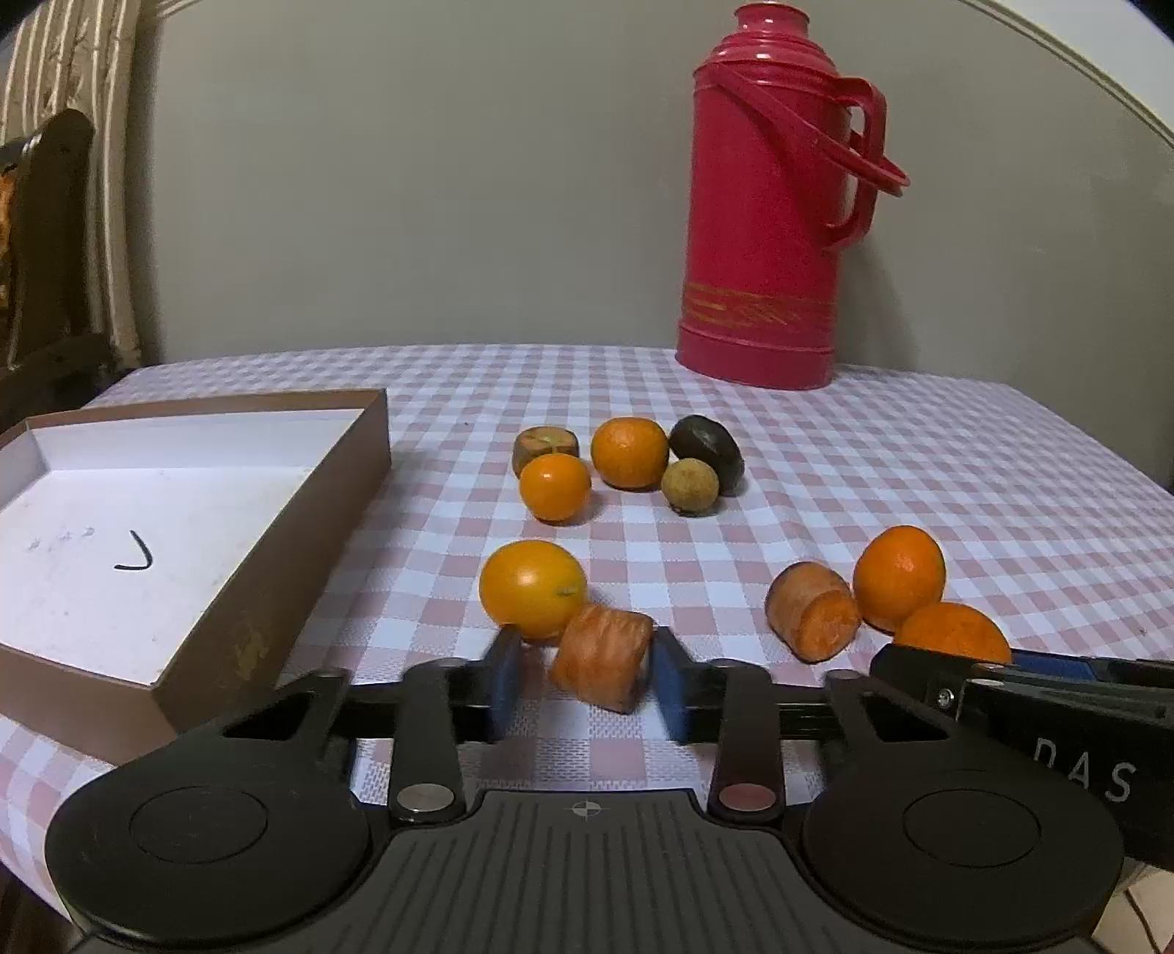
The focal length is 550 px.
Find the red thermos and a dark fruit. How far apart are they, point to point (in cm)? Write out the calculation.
Red thermos: at (774, 199), depth ≈ 36.6 cm
Dark fruit: at (706, 442), depth ≈ 25.2 cm
Gap in the image plane ≈ 23.1 cm
Depth gap = 36.6 − 25.2 = 11.4 cm
Distance = √(gap in the image plane² + depth gap²) = √(23.1² + 11.4²) = 25.8 cm
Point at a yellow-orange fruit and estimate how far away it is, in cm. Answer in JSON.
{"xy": [533, 596], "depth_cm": 16.3}
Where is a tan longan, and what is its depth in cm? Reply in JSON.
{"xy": [690, 486], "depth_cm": 23.9}
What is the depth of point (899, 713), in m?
0.078
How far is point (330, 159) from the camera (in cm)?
46.7
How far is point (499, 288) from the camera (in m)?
0.542
